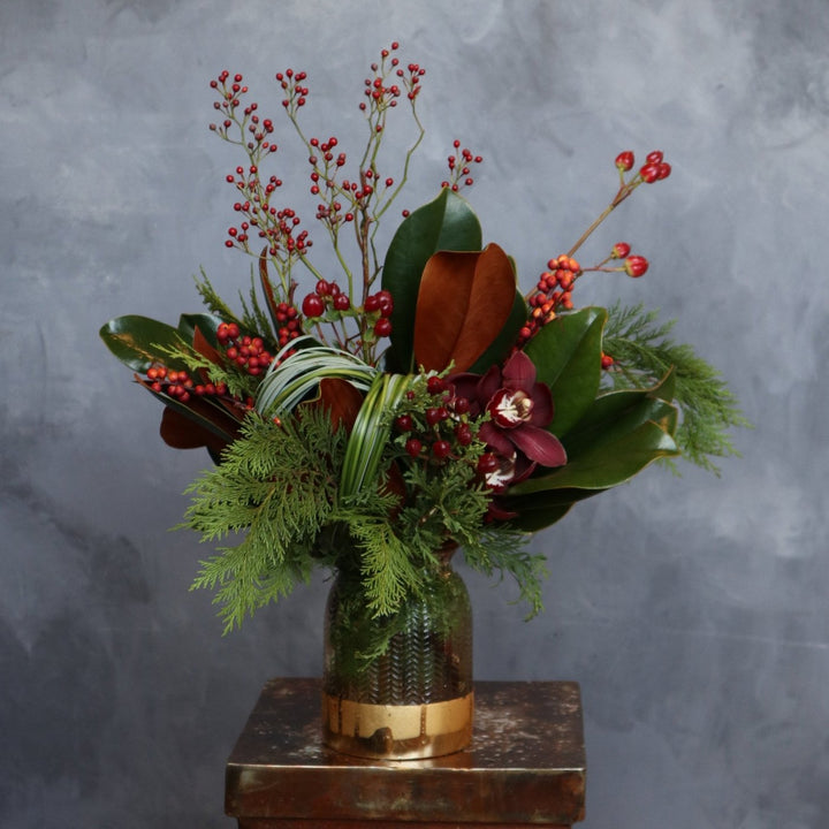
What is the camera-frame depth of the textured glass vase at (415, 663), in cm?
175.8
